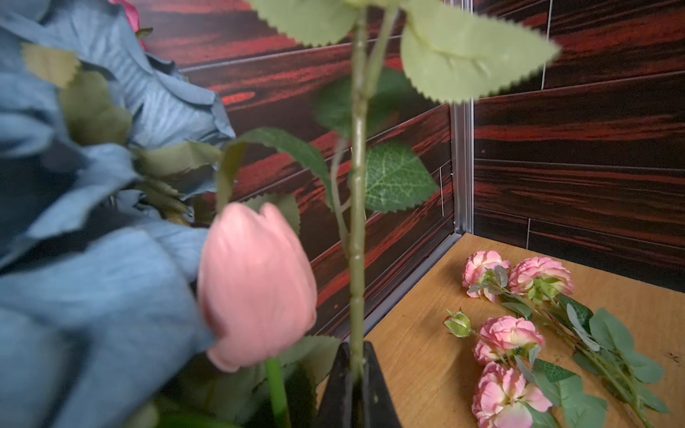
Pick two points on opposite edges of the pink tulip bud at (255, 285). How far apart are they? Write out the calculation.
Real size: about 4.0 cm
Edge pixels: (243, 204), (267, 358)
Apparent size = sqrt((267 - 243)^2 + (358 - 204)^2) = 156 px
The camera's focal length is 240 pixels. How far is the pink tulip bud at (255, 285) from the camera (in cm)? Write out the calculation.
Depth = focal length * real size / apparent size = 240 * 4.0 / 156 = 6.2 cm
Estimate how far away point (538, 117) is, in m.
0.396
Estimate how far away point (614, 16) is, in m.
0.298
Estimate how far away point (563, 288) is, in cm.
33.2
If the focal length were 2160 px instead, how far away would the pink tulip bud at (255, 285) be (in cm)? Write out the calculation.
Depth = focal length * real size / apparent size = 2160 * 4.0 / 156 = 55.4 cm
